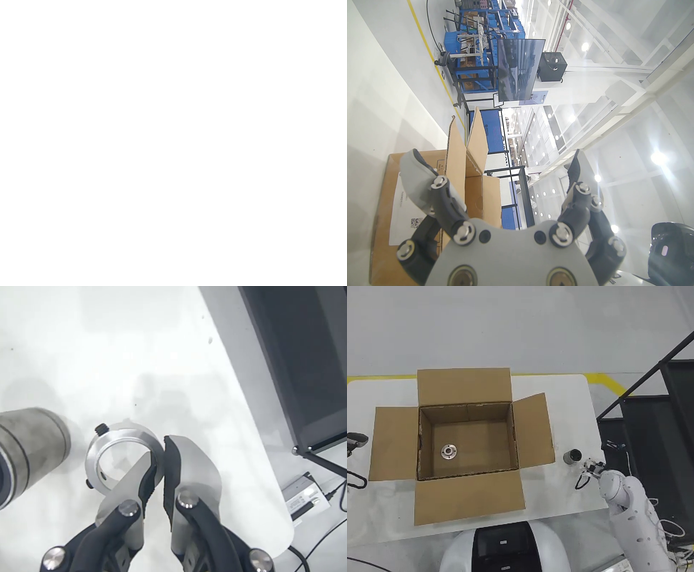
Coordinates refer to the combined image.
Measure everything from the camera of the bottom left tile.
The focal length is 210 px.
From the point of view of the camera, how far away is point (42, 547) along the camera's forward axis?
0.175 m

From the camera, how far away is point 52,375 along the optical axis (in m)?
0.148

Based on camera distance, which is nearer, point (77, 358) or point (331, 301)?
point (77, 358)

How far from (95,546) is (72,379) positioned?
0.410 ft

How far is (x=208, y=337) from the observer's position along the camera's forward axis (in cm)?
14.9

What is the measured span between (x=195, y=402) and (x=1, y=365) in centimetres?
14.7

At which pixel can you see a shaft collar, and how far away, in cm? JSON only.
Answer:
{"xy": [121, 434], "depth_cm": 12.3}

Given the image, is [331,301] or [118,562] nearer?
[118,562]

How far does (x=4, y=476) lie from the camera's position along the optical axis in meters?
0.092

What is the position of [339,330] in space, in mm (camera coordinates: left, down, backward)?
(-540, -322, -675)

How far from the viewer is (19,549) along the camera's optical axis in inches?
6.88

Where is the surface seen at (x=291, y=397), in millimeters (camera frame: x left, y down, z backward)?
(-406, -107, -724)

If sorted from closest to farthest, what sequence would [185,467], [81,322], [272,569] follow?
[272,569] < [185,467] < [81,322]

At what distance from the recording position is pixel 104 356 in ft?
0.485

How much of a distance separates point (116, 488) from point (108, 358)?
9.8cm

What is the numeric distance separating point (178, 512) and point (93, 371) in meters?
0.119

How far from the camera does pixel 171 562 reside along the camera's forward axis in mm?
185

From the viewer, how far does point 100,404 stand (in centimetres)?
15.4
